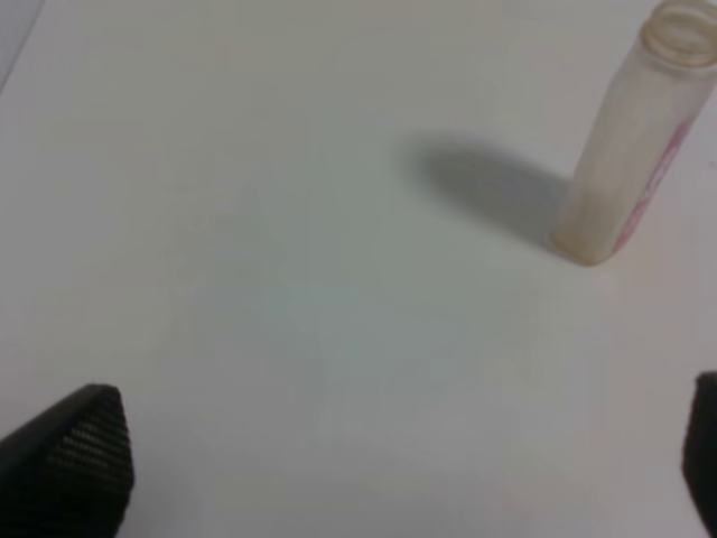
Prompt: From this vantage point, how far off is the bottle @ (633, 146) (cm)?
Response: It's about 35.6 cm away.

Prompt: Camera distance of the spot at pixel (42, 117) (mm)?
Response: 504 mm, roughly.

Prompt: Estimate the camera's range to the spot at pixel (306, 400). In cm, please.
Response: It's 36.7 cm away.

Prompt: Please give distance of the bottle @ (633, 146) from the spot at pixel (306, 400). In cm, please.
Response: My estimate is 21.7 cm.

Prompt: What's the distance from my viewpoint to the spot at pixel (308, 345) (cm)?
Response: About 38.9 cm.

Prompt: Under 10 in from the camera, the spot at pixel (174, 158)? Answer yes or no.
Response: No

